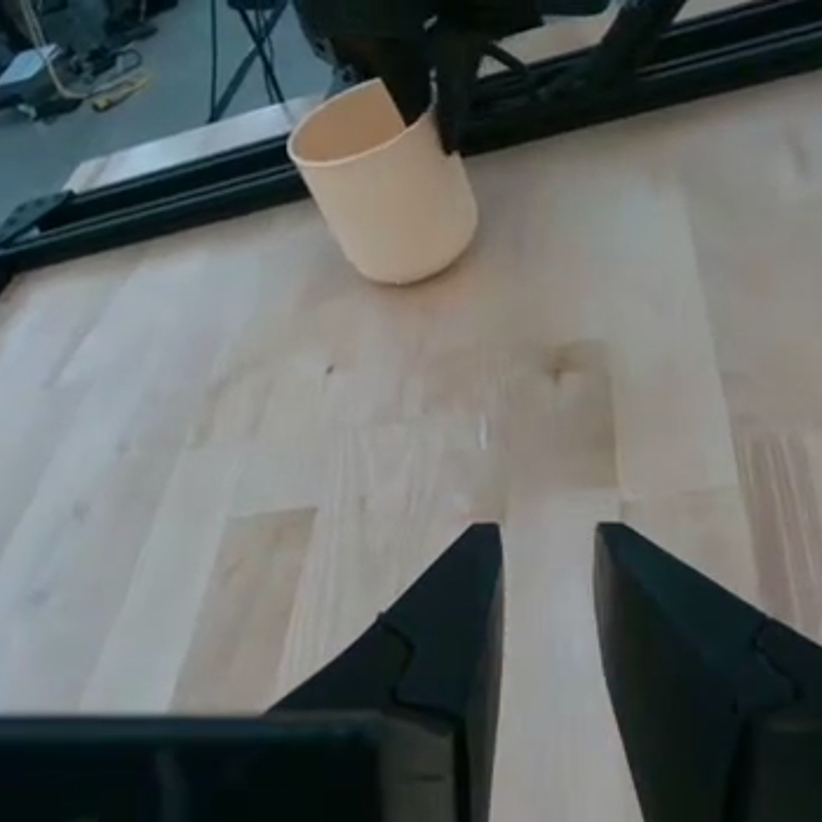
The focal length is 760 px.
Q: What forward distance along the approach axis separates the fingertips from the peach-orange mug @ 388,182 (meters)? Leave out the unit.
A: 0.315
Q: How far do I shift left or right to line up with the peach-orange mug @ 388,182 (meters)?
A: 0.058 to the left
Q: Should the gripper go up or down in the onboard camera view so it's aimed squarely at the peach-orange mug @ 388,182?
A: up
